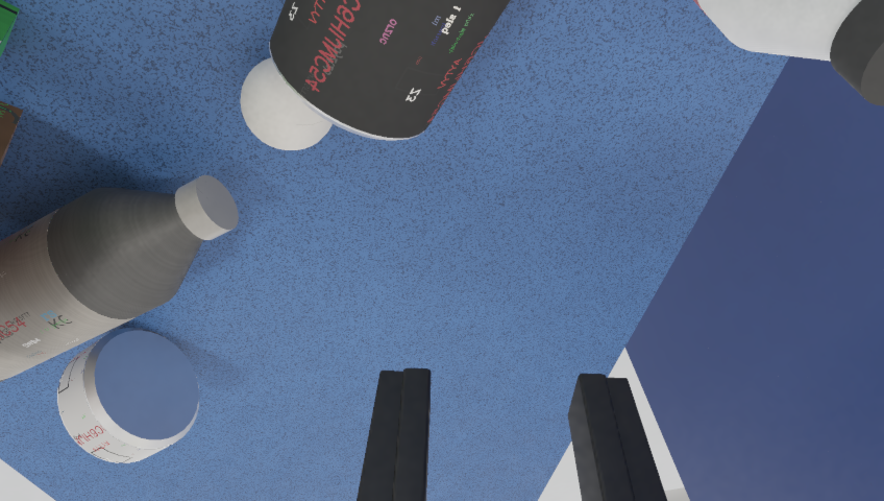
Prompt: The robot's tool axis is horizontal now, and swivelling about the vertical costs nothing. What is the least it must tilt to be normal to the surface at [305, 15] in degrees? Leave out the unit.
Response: 29

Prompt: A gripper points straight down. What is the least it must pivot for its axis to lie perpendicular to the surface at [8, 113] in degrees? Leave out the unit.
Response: 90

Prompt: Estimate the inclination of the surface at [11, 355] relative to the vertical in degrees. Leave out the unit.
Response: 87

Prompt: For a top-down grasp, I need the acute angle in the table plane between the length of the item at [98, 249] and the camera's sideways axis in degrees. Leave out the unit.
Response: 26

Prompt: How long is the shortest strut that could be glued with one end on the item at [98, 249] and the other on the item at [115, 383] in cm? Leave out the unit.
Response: 2.2

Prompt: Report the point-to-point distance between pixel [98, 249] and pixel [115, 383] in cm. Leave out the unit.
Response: 13.5

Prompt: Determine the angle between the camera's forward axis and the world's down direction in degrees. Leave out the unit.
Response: 51

